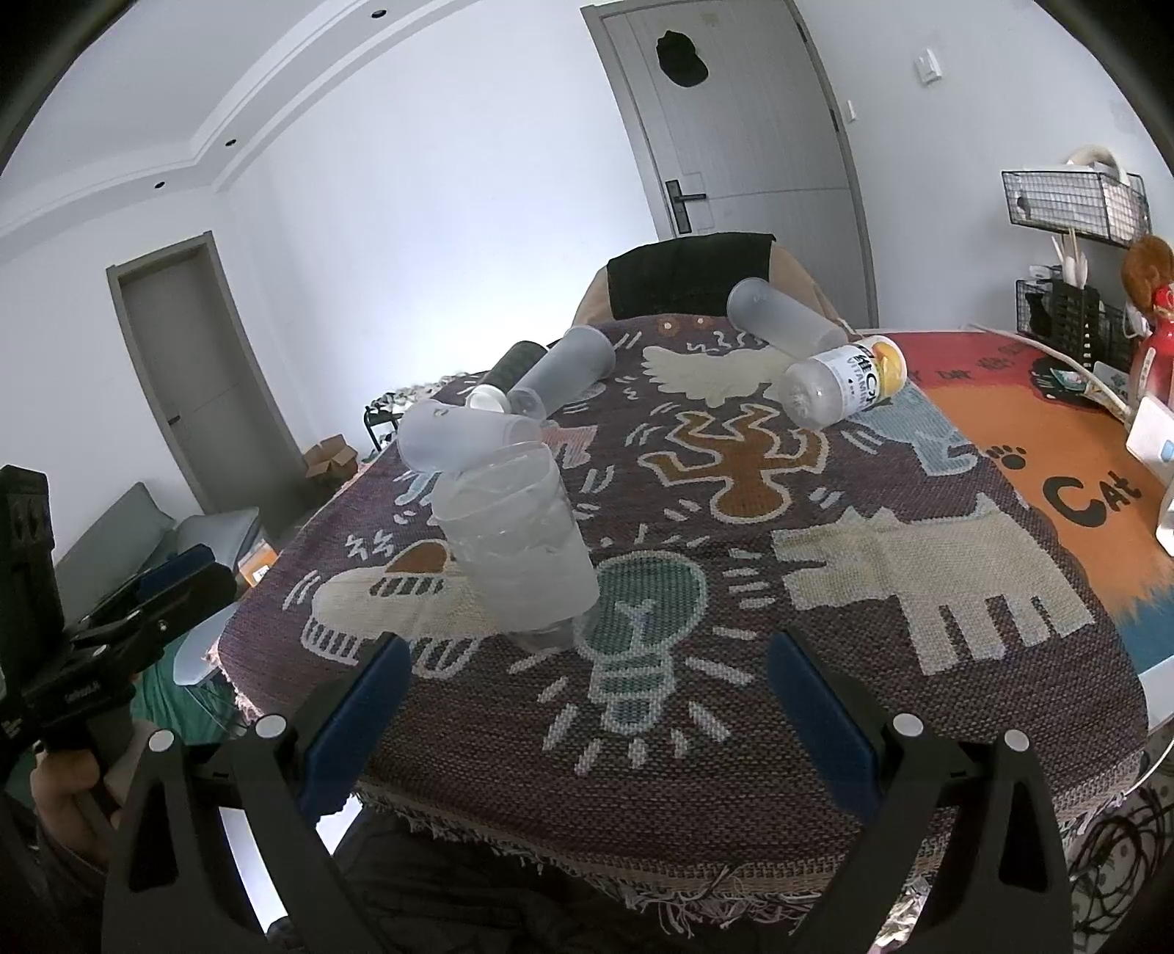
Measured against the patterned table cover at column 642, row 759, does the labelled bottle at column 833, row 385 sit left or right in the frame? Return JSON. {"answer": "right"}
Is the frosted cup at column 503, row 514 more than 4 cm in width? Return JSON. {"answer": true}
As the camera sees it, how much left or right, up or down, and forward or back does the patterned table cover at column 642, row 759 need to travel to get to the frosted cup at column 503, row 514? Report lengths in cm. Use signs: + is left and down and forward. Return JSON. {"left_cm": 6.2, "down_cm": -11.0, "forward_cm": 1.9}
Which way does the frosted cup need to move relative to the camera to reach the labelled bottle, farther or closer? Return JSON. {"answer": "farther"}
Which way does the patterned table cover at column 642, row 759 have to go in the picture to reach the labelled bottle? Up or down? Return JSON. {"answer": "up"}
